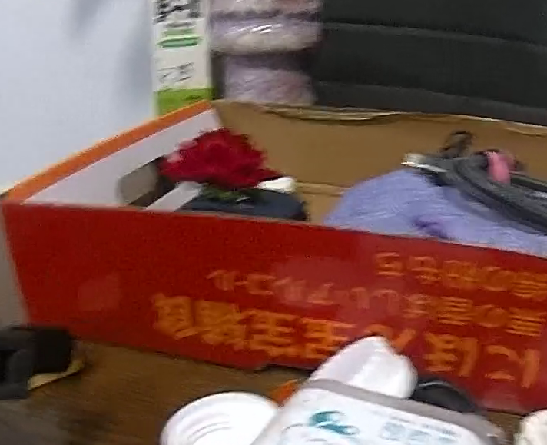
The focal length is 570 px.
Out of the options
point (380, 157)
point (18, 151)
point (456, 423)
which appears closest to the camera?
point (456, 423)

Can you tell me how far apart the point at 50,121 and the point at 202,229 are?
0.85 metres

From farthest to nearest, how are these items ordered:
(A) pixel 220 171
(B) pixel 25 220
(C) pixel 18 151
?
(C) pixel 18 151
(A) pixel 220 171
(B) pixel 25 220

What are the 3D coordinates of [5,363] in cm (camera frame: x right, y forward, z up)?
(-7.8, 14.8, -3.6)

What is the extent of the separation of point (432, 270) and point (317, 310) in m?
0.05

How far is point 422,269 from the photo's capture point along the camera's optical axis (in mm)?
187

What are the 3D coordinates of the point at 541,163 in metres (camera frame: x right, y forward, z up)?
(0.184, 0.369, 0.047)

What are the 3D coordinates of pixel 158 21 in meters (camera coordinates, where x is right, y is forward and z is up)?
(-0.147, 0.668, 0.249)

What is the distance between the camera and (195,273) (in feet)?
0.73

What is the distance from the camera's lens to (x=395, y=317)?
0.649ft

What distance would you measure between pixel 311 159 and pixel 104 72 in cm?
56.0

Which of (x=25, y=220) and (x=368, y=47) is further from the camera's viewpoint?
(x=368, y=47)

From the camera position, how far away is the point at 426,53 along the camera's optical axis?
535mm

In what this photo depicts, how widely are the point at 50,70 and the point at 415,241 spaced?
0.90 metres

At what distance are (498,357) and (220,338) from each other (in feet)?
0.36

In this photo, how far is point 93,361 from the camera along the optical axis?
0.25m

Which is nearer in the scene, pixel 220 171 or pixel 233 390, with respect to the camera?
pixel 233 390

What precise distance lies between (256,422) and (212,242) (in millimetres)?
68

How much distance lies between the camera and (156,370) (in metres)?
0.24

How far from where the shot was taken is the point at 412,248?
18.5 centimetres

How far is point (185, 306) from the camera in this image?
0.756 ft

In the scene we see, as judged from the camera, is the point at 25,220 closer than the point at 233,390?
No

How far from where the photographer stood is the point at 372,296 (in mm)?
198
